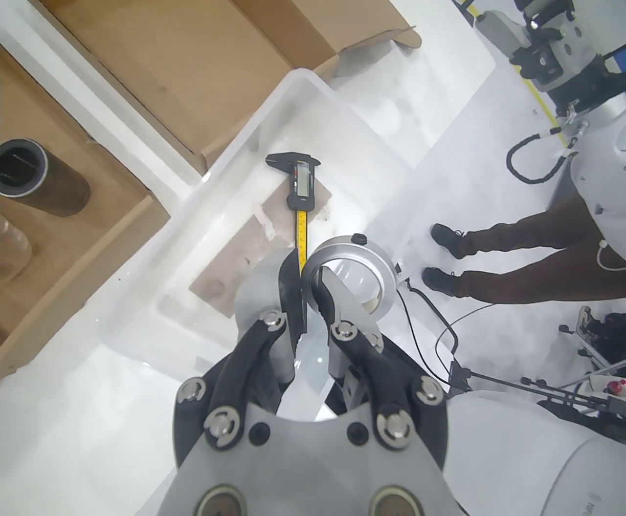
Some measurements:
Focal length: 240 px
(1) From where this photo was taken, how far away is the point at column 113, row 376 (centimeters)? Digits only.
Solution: 24.0
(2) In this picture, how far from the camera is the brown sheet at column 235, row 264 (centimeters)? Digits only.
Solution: 28.5
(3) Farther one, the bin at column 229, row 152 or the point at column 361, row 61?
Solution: point at column 361, row 61
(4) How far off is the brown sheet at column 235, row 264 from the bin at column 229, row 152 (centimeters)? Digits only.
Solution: 13.2
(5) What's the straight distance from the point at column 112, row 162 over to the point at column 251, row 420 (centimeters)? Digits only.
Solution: 27.3
